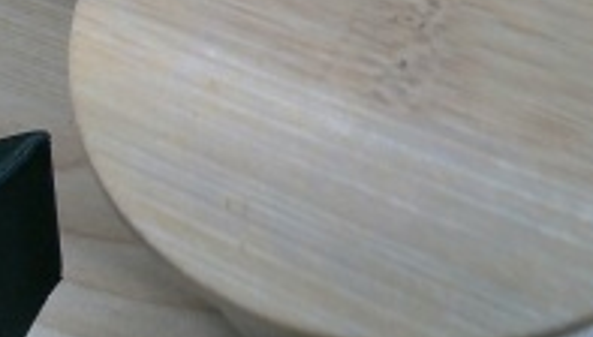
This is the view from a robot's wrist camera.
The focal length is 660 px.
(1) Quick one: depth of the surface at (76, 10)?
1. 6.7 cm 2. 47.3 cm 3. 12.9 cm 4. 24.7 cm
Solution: 1
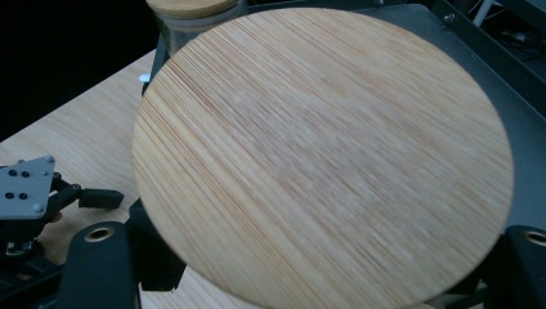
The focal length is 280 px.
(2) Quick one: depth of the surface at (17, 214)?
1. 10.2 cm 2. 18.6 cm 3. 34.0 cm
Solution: 2
